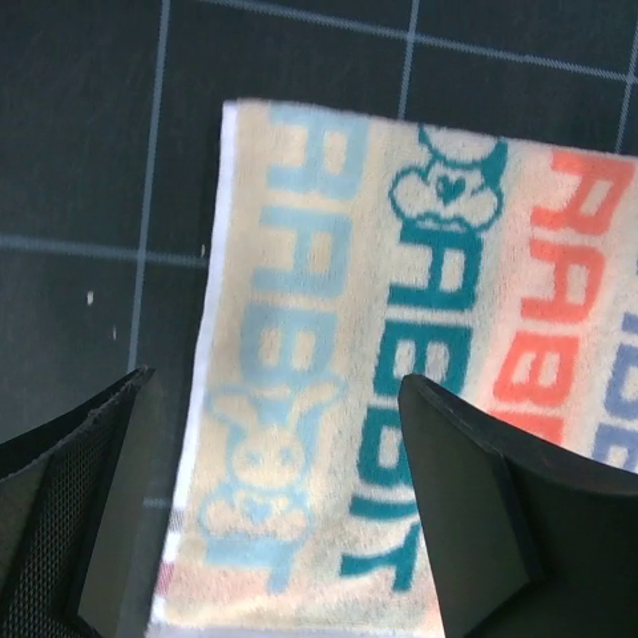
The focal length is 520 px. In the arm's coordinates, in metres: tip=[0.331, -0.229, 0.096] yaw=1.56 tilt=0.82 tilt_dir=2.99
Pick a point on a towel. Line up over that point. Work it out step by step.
Towel: pixel (531, 275)
Going straight down, the gripper lands at: (252, 350)
Error right in the picture ≈ 0.128 m
Error up in the picture ≈ 0.033 m
Picture right, in the arm's axes = (cos(yaw), sin(yaw)) = (cos(1.56), sin(1.56)) = (0.011, 1.000)
Picture up, in the arm's axes = (-sin(yaw), cos(yaw)) = (-1.000, 0.011)
Move = error right × picture right + error up × picture up = 0.128 × (0.011, 1.000) + 0.033 × (-1.000, 0.011) = (-0.032, 0.128) m
Goal = tip + move = (0.331, -0.229) + (-0.032, 0.128) = (0.299, -0.101) m
Length of the move = √((-0.032)² + 0.128²) = 0.132 m
Already lined up (within 0.02 m)? 0.132 ≥ 0.02, so no
